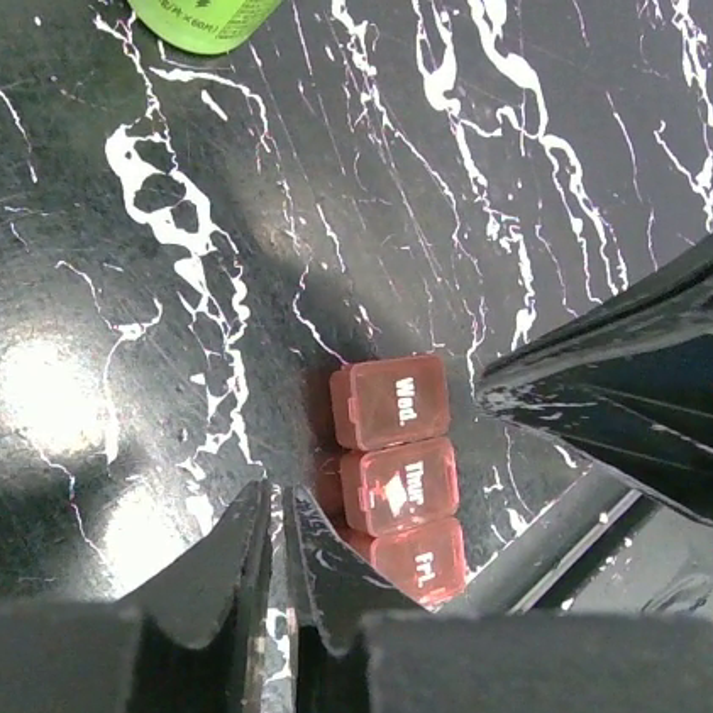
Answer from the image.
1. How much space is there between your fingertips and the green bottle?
13.8cm
